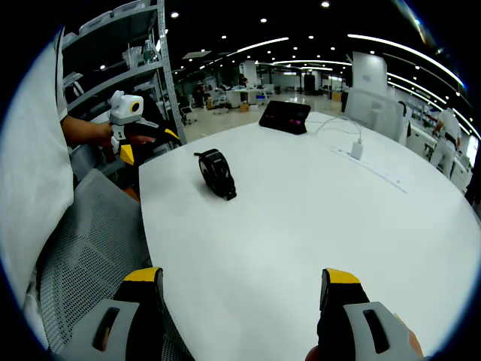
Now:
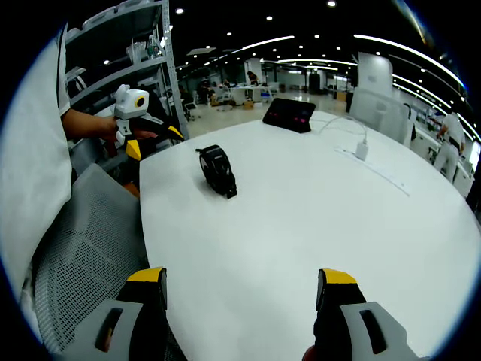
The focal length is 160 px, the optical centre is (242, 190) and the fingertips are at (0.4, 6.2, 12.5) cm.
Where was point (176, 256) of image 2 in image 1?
[177, 257]
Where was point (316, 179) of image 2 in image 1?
[313, 179]
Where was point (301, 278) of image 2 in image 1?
[301, 278]
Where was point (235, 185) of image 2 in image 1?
[234, 187]
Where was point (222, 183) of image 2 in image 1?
[222, 186]
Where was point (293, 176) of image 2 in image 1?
[290, 177]
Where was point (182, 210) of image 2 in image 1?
[182, 212]
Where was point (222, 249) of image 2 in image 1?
[223, 249]
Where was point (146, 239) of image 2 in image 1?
[149, 242]
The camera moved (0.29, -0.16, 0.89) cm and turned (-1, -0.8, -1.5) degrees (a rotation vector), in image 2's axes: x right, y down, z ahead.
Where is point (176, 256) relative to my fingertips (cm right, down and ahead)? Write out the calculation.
Same point in image 1: (177, 257)
Lens distortion: too large to triangulate
Estimated depth: about 21.6 cm
Right of the camera: about -10.0 cm
Down from the camera: about 10.0 cm
From the fingertips = (right, down, depth) - fingertips = (-10.0, 10.0, 21.6) - (0.4, 6.2, 12.5) = (-10.4, 3.8, 9.1) cm
If I closed now, would that point be between the fingertips? no
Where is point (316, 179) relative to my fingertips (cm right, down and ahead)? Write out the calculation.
Same point in image 1: (313, 179)
Lens distortion: small
Corrected for the turn = (313, 179) rotated by (1, 0.8, 1.5) degrees = (316, 178)
Shift in y = 178 - 179 = -1 px, too small to triangulate
Estimated depth: about 31.4 cm
Right of the camera: about 15.8 cm
Down from the camera: about -2.4 cm
From the fingertips = (right, down, depth) - fingertips = (15.8, -2.4, 31.4) - (0.4, 6.2, 12.5) = (15.4, -8.6, 18.9) cm
If I closed now, would that point be between the fingertips? no
